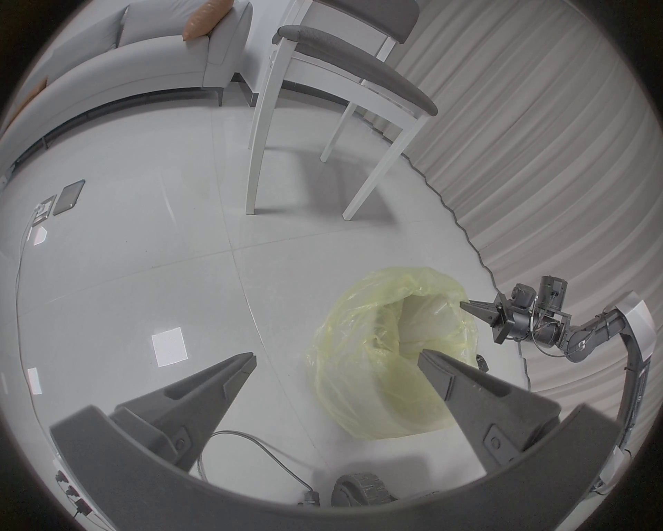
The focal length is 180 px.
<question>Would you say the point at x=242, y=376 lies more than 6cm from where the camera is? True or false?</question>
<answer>true</answer>
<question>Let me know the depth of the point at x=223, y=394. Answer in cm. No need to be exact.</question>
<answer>roughly 6cm</answer>
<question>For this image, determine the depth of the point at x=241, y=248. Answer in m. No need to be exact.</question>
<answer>roughly 0.42m</answer>
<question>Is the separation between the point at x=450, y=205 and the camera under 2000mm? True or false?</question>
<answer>true</answer>
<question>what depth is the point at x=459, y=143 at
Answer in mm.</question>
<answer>roughly 1012mm</answer>
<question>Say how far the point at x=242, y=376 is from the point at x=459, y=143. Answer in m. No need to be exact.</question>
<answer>roughly 1.71m</answer>
